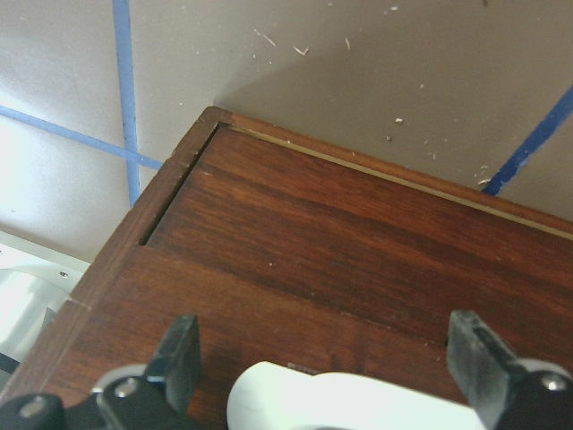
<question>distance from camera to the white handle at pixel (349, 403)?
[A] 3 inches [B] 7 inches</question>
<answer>B</answer>
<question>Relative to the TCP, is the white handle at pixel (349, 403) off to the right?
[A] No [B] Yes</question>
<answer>B</answer>
